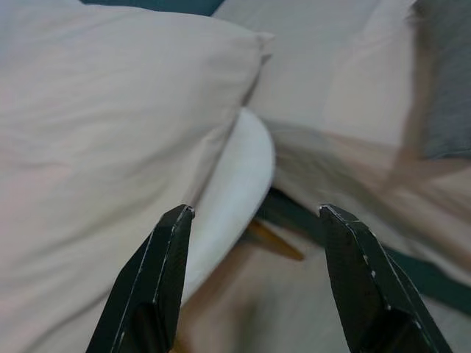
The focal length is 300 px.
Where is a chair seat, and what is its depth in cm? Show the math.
Location: (235, 184)
Edge pixels: (200, 200), (248, 223)
Apparent size = sqrt((248 - 200)^2 + (223 - 200)^2) = 53 px
Actual size: about 7.2 cm
Depth = focal length * actual size / apparent size = 300 * 7.2 / 53 = 40.8 cm
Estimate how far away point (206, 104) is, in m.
0.399
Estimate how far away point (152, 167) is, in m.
0.347
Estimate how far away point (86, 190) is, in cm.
31.2
